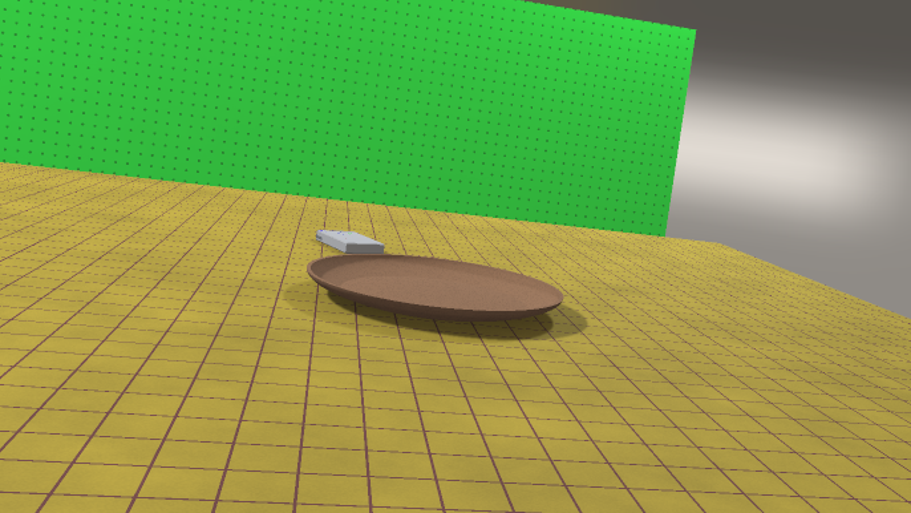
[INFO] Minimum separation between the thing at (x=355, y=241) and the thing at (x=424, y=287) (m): 0.07
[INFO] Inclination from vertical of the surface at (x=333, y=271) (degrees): 65
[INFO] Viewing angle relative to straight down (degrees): 81
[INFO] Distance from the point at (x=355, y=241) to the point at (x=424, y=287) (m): 0.13
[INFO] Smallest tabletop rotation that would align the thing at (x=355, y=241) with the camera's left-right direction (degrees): 58
